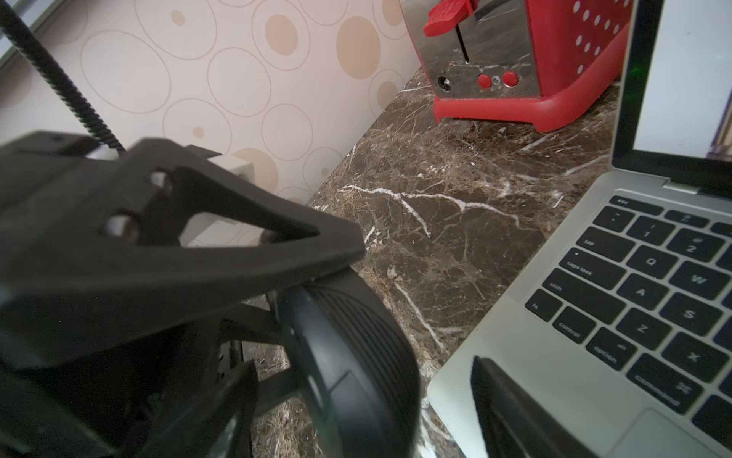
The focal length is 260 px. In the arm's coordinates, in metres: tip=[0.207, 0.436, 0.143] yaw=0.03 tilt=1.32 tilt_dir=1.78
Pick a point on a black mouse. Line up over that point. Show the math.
Black mouse: at (357, 329)
Going straight down, the gripper lands at: (366, 373)
Gap right in the picture ≈ 0.017 m, after correcting for the viewing angle (in raw pixels, the point is left of the landing spot)
Gap up in the picture ≈ 0.000 m
Picture right, in the arm's axes = (cos(yaw), sin(yaw)) = (cos(0.03), sin(0.03)) = (1.000, 0.030)
Picture up, in the arm's axes = (-sin(yaw), cos(yaw)) = (-0.030, 1.000)
Move = gap right × picture right + gap up × picture up = 0.017 × (1.000, 0.030) + 0.000 × (-0.030, 1.000) = (0.017, 0.001) m
Goal = tip + move = (0.207, 0.436) + (0.017, 0.001) = (0.224, 0.437) m
Length of the move = √(0.017² + 0.001²) = 0.017 m
Lined up before moving (within 0.02 m)? 0.017 < 0.02, so yes
